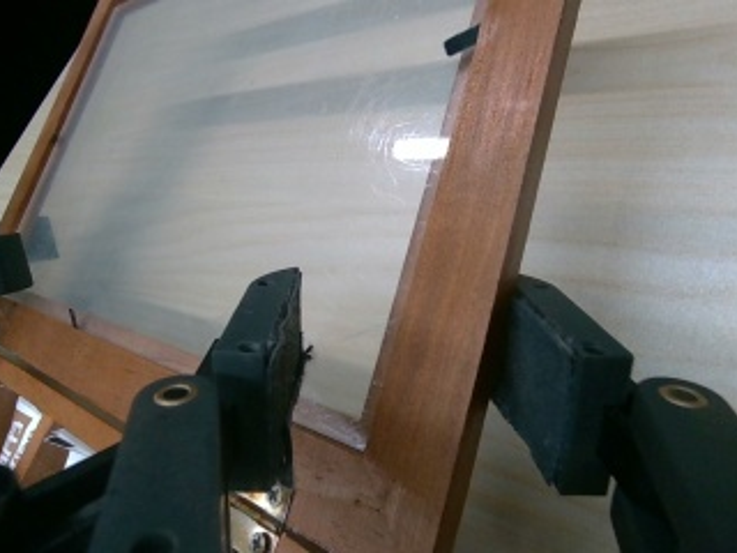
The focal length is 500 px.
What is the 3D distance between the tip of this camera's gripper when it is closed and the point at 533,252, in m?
0.06

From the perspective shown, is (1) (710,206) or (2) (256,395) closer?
(2) (256,395)

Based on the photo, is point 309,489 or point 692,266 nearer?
point 309,489

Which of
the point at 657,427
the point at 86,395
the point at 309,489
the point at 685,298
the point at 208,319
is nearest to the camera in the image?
the point at 657,427

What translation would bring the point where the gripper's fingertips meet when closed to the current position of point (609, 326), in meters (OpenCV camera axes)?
(0.057, 0.006, 0.018)

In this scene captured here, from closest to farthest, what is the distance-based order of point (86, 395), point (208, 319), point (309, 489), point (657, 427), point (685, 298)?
1. point (657, 427)
2. point (309, 489)
3. point (685, 298)
4. point (86, 395)
5. point (208, 319)

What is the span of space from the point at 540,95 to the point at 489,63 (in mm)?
16

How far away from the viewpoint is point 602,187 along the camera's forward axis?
5.83 inches

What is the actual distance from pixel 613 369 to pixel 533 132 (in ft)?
0.15

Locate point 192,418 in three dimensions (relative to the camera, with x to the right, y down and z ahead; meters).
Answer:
(-0.023, 0.018, 0.064)

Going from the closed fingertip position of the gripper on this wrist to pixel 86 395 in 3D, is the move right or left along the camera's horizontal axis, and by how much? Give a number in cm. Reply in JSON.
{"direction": "left", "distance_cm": 9.2}

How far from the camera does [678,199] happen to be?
5.35 inches

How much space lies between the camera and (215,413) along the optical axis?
0.216 feet

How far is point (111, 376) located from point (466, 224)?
11.8 centimetres

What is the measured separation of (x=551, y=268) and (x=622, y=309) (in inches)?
0.88

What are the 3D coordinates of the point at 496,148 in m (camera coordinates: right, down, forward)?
(0.024, -0.024, 0.094)

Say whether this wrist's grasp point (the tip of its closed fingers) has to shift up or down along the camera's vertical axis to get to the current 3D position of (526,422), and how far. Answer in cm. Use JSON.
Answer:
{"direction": "down", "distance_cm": 1.7}

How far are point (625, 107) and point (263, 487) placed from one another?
0.15 meters

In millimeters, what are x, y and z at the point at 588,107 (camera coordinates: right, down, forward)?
(70, -54, 162)

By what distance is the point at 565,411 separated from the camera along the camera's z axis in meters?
0.07

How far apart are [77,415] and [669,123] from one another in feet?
0.62

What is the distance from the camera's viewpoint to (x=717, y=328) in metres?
0.12

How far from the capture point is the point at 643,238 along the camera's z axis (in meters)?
0.14

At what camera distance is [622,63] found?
16.3 cm

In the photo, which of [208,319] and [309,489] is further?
[208,319]

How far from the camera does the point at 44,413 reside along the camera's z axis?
151 mm

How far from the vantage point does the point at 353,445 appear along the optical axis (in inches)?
3.41
